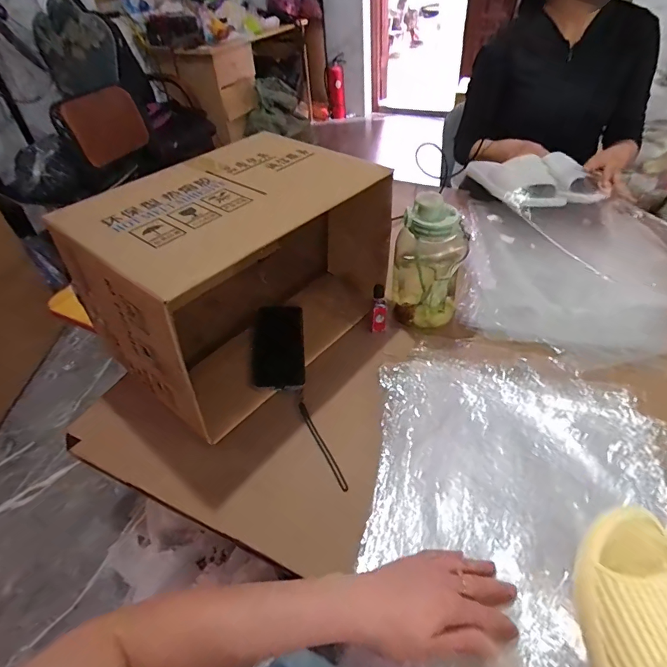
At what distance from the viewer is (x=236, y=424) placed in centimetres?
59.8

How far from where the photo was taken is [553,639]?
40.4 centimetres

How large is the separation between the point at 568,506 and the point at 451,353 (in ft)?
0.849

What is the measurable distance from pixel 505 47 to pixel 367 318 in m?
0.755

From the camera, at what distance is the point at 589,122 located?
1050mm

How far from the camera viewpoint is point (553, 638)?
40.4 cm

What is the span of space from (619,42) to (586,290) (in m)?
0.607

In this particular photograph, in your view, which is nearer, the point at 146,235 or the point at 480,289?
the point at 146,235

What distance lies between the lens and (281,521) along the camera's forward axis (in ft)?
1.885

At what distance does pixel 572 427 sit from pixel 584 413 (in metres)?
0.028

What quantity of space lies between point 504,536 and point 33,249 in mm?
2091

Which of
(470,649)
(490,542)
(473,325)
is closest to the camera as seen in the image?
(470,649)

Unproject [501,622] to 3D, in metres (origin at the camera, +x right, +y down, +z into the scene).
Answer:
(0.154, 0.264, 0.396)

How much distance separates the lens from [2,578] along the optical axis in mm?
1152

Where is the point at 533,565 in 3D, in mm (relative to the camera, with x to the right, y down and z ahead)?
(210, 243, 453)

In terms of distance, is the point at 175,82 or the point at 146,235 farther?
the point at 175,82

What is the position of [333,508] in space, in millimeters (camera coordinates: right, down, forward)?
(0, 244, 602)

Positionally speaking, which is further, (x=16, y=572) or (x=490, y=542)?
(x=16, y=572)

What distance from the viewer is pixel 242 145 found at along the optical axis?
73.2 centimetres

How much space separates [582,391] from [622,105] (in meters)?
0.848

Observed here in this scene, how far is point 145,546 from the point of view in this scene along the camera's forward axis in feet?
3.578

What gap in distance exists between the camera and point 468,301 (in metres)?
0.753

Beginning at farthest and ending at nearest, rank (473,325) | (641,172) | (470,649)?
(641,172) → (473,325) → (470,649)
